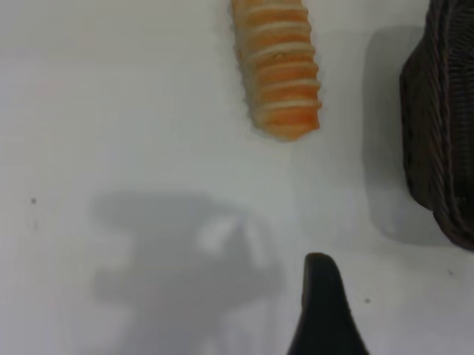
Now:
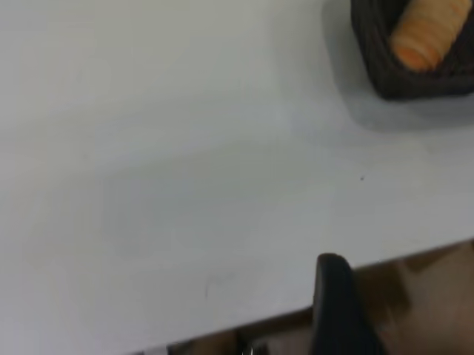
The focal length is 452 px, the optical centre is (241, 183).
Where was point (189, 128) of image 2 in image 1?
[172, 202]
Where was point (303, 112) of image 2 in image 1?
[314, 201]
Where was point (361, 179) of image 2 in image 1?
[364, 297]
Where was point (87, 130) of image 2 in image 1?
[39, 187]
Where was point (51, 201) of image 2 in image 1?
out of view
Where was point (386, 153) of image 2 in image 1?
[399, 269]
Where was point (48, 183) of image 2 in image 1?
out of view
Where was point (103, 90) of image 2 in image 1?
[65, 131]
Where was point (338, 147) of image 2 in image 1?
[346, 253]
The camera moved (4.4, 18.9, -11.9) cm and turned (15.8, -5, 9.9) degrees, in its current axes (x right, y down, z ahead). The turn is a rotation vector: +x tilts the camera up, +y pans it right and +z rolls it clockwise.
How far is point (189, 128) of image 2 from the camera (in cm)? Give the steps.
Same point in image 1: (172, 202)
Lens distortion: small
Corrected for the turn = (172, 202) rotated by (-15.8, 5, -9.9) degrees = (225, 339)
Parallax in y = 339 - 128 = 211 px
Pixels from centre = 339 - 183 = 156 px
Depth = (focal length × move down - pixels from centre × move ahead) / parallax = (452 × 18.9 - 156 × (-11.9)) / 211 = (8542.8 - (-1856.4)) / 211 = 10399.2 / 211 = 49.3 cm
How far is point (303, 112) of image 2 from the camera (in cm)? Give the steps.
Same point in image 1: (314, 201)
Lens distortion: small
Corrected for the turn = (314, 201) rotated by (-15.8, 5, -9.9) degrees = (373, 314)
Parallax in y = 314 - 112 = 202 px
Pixels from centre = 314 - 183 = 131 px
Depth = (focal length × move down - pixels from centre × move ahead) / parallax = (452 × 18.9 - 131 × (-11.9)) / 202 = (8542.8 - (-1558.9)) / 202 = 10101.7 / 202 = 50.0 cm
